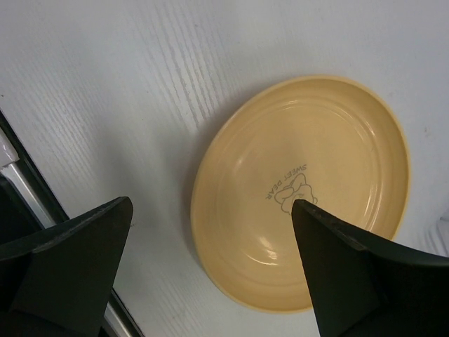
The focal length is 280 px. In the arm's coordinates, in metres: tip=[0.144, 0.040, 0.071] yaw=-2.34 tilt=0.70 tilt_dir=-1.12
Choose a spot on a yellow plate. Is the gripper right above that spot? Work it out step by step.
Yellow plate: pixel (317, 140)
Where the gripper would land: (193, 180)
Gap right in the picture: about 0.108 m
Gap up in the picture: about 0.025 m
Picture right, in the arm's axes = (cos(yaw), sin(yaw)) = (cos(-2.34), sin(-2.34)) = (-0.696, -0.718)
Picture up, in the arm's axes = (-sin(yaw), cos(yaw)) = (0.718, -0.696)
Move = gap right * picture right + gap up * picture up = 0.108 * (-0.696, -0.718) + 0.025 * (0.718, -0.696) = (-0.057, -0.095) m
Target = tip + move = (0.144, 0.040) + (-0.057, -0.095) = (0.087, -0.055) m
Length of the move = sqrt((-0.057)^2 + (-0.095)^2) = 0.111 m
Lined up (within 0.02 m)? 0.111 >= 0.02, so no
